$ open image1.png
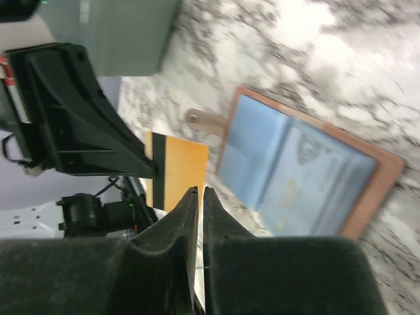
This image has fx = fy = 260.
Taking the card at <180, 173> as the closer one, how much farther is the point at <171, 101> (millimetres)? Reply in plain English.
The point at <171, 101> is 174 mm farther back.

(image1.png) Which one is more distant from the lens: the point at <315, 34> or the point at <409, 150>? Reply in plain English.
The point at <315, 34>, by depth.

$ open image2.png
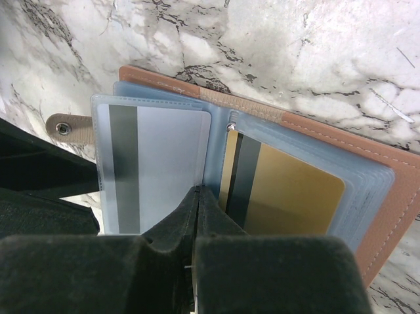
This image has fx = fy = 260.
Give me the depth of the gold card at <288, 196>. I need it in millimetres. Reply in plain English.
About 103 mm.

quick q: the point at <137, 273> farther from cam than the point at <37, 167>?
no

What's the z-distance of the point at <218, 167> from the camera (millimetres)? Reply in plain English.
I'd estimate 132 mm.

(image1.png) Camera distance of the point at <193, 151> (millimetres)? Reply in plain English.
Looks like 216 mm.

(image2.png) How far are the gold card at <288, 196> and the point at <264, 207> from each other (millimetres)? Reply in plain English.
Looks like 14 mm.

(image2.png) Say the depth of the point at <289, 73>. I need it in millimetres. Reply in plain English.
Roughly 105 mm from the viewpoint.

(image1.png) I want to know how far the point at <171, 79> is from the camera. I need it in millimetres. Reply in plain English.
It's 392 mm away.

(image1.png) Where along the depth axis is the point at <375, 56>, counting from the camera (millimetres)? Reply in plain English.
Close to 158 mm.

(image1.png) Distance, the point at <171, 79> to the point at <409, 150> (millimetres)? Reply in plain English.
That's roughly 324 mm.

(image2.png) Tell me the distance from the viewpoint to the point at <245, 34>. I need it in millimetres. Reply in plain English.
Approximately 110 mm.

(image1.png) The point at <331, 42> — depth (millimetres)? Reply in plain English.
Estimated at 181 mm.

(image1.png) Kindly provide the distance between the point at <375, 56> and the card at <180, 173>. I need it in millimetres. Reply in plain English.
Approximately 163 mm.

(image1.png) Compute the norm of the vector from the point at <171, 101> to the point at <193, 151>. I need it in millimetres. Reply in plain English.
Best guess: 204 mm.

